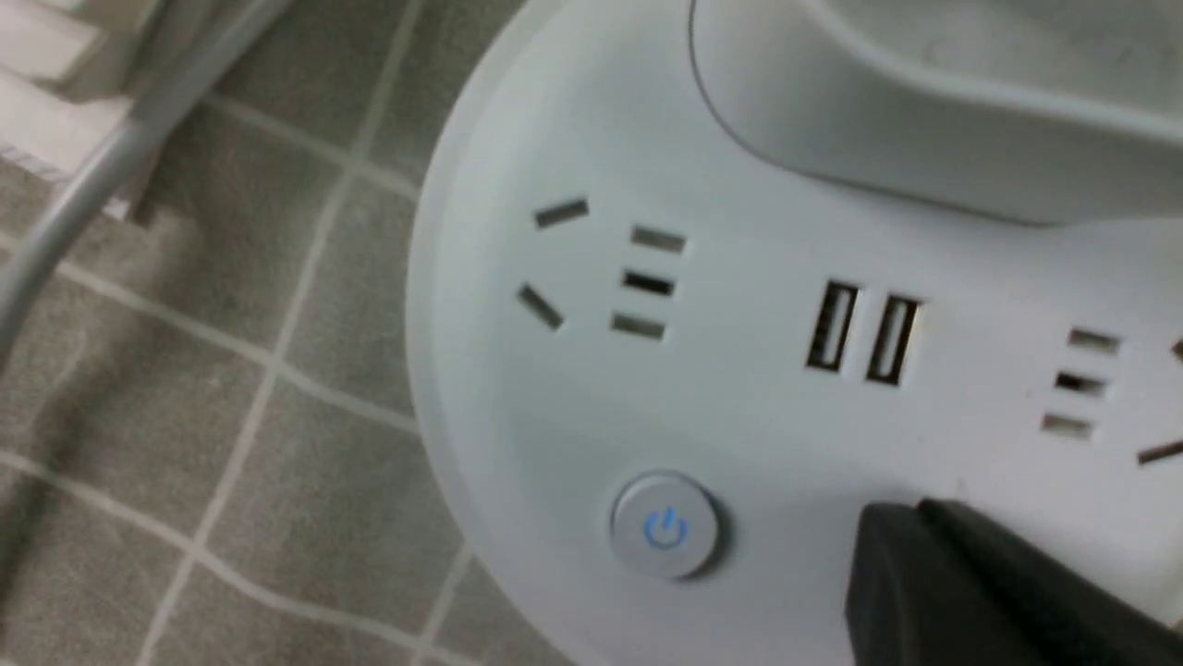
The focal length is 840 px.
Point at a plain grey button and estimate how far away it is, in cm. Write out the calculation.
Location: (663, 514)
Edge pixels: (612, 516), (717, 533)
Size in pixels = √((717 − 612)² + (533 − 516)²) = 106 px
Actual size ≈ 1.5 cm
Depth = focal length × actual size ÷ size in pixels = 840 × 1.5 ÷ 106 = 11.9 cm
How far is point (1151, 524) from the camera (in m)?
0.121
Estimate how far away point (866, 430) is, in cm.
11.9
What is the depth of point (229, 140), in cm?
14.6
